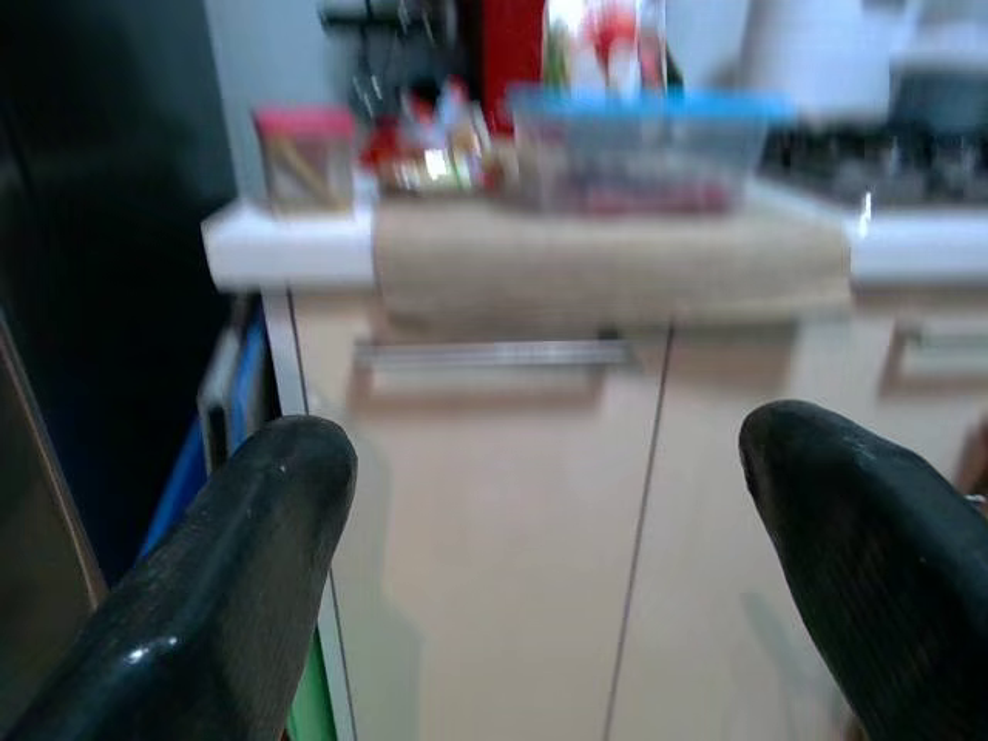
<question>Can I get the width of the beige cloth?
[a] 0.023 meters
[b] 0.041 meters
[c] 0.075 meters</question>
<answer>[c]</answer>
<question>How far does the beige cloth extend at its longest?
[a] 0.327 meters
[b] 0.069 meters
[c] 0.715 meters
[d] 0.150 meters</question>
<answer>[a]</answer>
